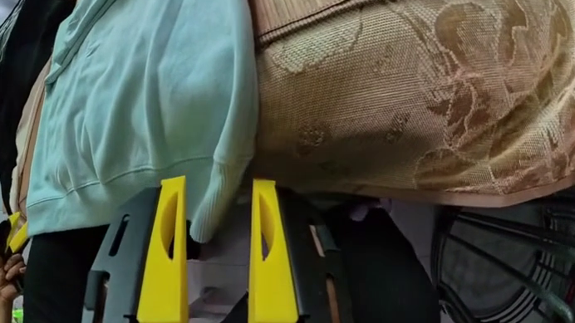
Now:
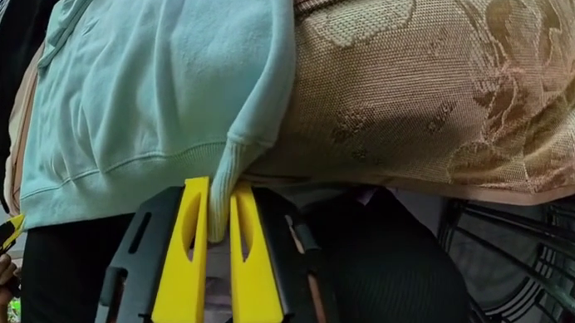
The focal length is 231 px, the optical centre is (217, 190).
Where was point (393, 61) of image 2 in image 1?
[341, 81]
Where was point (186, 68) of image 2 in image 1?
[170, 95]
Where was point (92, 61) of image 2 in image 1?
[94, 83]
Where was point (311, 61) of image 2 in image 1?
[269, 87]
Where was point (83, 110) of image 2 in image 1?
[86, 128]
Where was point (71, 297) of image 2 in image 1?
[72, 299]
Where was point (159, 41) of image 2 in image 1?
[149, 71]
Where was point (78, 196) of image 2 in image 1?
[80, 205]
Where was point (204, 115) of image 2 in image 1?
[185, 134]
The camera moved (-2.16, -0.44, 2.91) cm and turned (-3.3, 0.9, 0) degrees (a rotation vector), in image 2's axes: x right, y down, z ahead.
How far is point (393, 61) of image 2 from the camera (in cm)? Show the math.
Match in image 1: (341, 81)
Lens distortion: too large to triangulate
Depth by eye ≈ 9.9 cm
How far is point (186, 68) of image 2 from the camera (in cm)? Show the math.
Match in image 1: (170, 95)
Lens distortion: too large to triangulate
Depth by eye ≈ 15.5 cm
